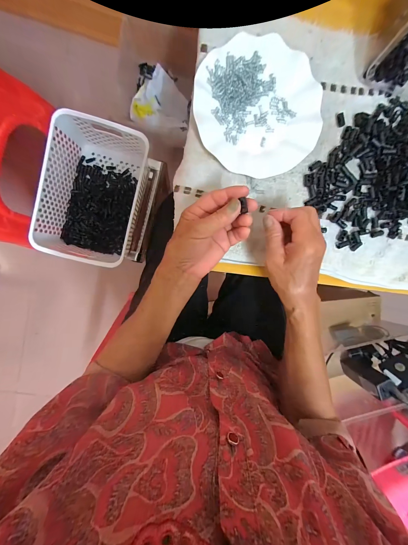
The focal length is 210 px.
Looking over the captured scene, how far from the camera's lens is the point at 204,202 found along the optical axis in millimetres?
275

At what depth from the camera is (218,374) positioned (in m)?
0.29

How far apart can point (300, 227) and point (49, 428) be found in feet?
1.10

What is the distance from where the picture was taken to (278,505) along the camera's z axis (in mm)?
172

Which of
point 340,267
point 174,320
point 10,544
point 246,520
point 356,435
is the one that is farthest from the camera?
point 356,435

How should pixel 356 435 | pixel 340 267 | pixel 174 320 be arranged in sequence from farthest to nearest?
pixel 356 435
pixel 340 267
pixel 174 320

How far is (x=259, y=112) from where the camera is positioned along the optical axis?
1.056 ft

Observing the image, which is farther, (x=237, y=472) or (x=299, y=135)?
(x=299, y=135)

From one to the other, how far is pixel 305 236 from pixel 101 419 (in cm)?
28.7

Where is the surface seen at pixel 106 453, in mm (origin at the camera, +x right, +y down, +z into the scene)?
(-85, 158, 187)

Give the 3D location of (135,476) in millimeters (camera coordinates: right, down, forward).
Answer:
(-55, 164, 172)

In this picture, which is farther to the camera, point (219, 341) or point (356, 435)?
point (356, 435)

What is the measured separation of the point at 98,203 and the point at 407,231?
0.67 metres

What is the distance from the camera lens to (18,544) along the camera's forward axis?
0.12m

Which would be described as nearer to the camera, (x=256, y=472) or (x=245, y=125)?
(x=256, y=472)

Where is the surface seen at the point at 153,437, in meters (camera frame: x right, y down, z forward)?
(-0.048, 0.155, 0.202)

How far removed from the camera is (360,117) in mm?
336

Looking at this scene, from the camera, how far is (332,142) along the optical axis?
0.34 metres

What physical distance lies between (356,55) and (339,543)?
22.96 inches

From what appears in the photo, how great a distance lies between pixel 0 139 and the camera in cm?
36.6

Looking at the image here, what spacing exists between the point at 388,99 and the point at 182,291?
1.471 feet

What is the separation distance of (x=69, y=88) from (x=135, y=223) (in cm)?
62.2

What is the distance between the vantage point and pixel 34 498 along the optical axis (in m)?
0.14
